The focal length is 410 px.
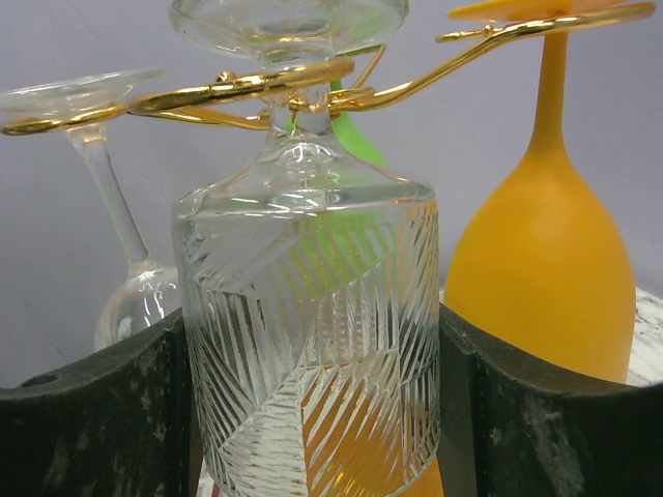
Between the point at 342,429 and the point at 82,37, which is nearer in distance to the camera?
the point at 342,429

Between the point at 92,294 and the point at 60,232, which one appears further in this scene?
the point at 92,294

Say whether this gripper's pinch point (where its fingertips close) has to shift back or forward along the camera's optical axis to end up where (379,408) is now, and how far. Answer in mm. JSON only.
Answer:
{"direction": "back", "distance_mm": 49}

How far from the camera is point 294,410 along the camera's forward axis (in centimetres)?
9.5

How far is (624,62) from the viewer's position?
1.530ft

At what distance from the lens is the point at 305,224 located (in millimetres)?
87

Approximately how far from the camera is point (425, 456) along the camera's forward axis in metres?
0.11

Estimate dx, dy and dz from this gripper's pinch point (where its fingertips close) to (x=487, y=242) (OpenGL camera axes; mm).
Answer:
(68, 23, -17)

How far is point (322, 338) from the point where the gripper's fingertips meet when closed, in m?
0.06

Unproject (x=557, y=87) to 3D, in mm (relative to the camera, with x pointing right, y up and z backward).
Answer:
(80, 59, -145)

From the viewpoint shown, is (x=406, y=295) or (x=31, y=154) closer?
(x=406, y=295)

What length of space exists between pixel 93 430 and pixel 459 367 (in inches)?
3.01

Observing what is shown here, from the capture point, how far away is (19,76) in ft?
1.30

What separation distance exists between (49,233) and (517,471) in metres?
0.53

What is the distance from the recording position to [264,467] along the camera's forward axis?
98 mm

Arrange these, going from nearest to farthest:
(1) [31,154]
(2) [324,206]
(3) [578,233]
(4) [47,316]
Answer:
(2) [324,206] < (3) [578,233] < (1) [31,154] < (4) [47,316]

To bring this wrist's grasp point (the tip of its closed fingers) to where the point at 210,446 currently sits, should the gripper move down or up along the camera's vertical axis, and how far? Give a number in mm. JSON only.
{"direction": "down", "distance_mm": 31}

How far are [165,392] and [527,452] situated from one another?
0.08 meters

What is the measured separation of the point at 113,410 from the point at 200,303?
29mm

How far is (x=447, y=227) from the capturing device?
615mm

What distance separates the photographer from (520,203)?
15.7 cm

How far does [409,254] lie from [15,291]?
0.55 m

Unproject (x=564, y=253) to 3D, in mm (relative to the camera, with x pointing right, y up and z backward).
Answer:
(85, -1, -149)

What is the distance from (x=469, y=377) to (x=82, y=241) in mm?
504

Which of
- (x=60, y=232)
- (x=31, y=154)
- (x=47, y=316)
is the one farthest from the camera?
(x=47, y=316)

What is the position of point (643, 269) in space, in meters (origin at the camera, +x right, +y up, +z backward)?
(0.401, -0.024, -0.520)

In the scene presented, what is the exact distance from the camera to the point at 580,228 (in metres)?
0.15
